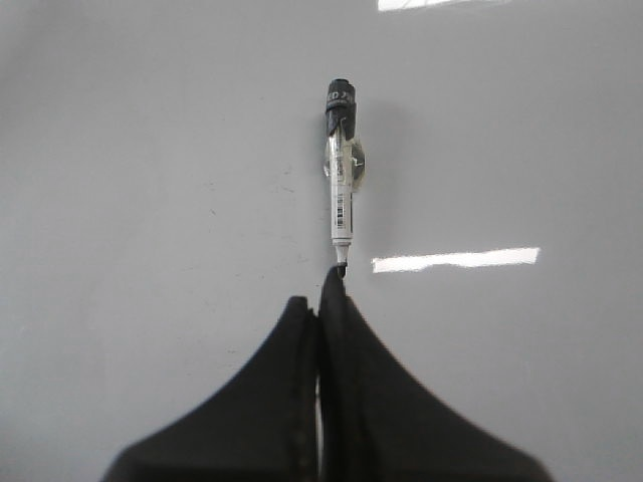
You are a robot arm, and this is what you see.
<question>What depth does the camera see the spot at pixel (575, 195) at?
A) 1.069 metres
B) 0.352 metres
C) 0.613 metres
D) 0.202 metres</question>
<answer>B)</answer>
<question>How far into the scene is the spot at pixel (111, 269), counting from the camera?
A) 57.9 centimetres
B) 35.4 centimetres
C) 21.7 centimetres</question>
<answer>B)</answer>
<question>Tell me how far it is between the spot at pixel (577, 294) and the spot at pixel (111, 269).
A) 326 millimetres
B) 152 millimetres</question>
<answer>A)</answer>
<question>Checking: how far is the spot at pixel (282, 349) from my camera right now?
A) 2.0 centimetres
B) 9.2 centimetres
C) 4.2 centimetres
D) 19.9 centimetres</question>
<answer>B)</answer>
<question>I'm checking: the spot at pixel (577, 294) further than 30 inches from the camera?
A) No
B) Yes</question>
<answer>A)</answer>
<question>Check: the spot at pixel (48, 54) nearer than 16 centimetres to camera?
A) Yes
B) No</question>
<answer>B)</answer>
